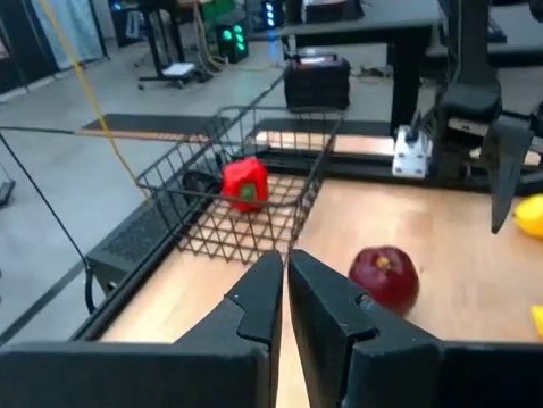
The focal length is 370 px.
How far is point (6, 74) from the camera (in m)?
4.980
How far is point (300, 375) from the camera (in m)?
0.360
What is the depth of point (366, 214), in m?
0.555
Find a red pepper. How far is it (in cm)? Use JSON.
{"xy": [243, 172], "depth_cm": 56.8}
